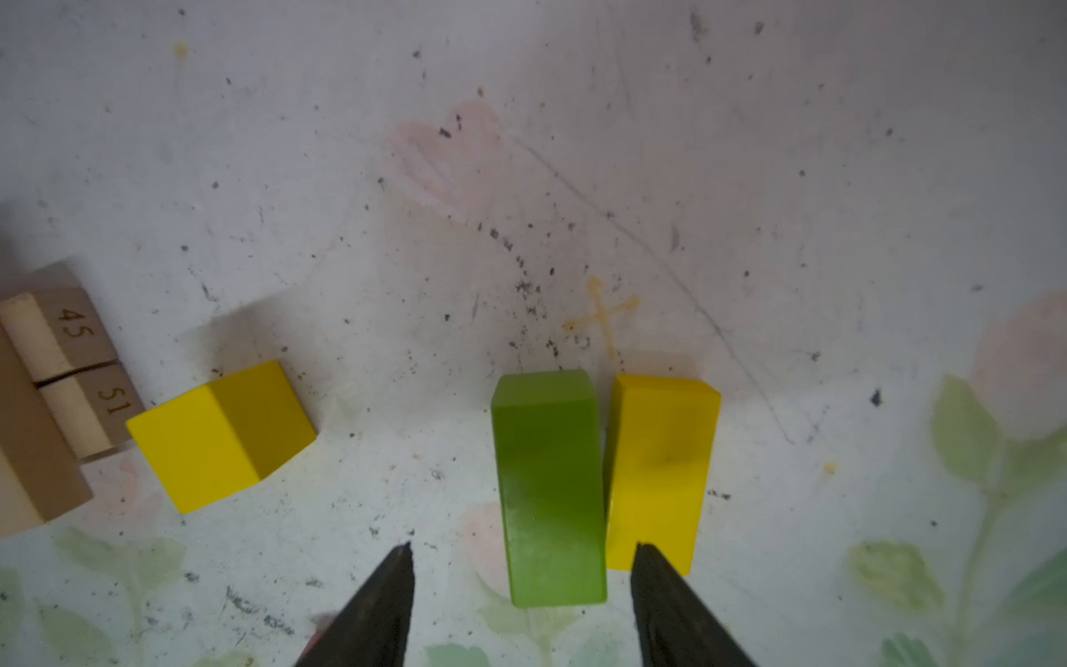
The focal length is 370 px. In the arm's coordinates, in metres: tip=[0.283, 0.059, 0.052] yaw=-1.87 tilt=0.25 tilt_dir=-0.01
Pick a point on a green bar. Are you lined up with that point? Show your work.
Green bar: at (545, 485)
Where the gripper would land: (522, 530)
Offset right in the image ≈ 0.006 m
Offset up in the image ≈ 0.013 m
Image right, in the arm's axes = (cos(yaw), sin(yaw)) = (cos(-1.87), sin(-1.87)) = (-0.295, -0.956)
Image up, in the arm's axes = (-sin(yaw), cos(yaw)) = (0.956, -0.295)
Move = offset right × image right + offset up × image up = 0.006 × (-0.295, -0.956) + 0.013 × (0.956, -0.295) = (0.011, -0.010) m
Goal = tip + move = (0.283, 0.059) + (0.011, -0.010) = (0.294, 0.049) m
Length of the move = √(0.011² + (-0.010)²) = 0.015 m
Lined up (within 0.02 m)? 0.015 < 0.02, so yes
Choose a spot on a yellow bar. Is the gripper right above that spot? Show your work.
Yellow bar: at (657, 462)
Where the gripper would land: (522, 530)
Offset right in the image ≈ 0.041 m
Offset up in the image ≈ 0.014 m
Image right, in the arm's axes = (cos(yaw), sin(yaw)) = (cos(-1.87), sin(-1.87)) = (-0.295, -0.956)
Image up, in the arm's axes = (-sin(yaw), cos(yaw)) = (0.956, -0.295)
Move = offset right × image right + offset up × image up = 0.041 × (-0.295, -0.956) + 0.014 × (0.956, -0.295) = (0.001, -0.043) m
Goal = tip + move = (0.283, 0.059) + (0.001, -0.043) = (0.284, 0.016) m
Length of the move = √(0.001² + (-0.043)²) = 0.043 m
Lined up (within 0.02 m)? 0.043 ≥ 0.02, so no
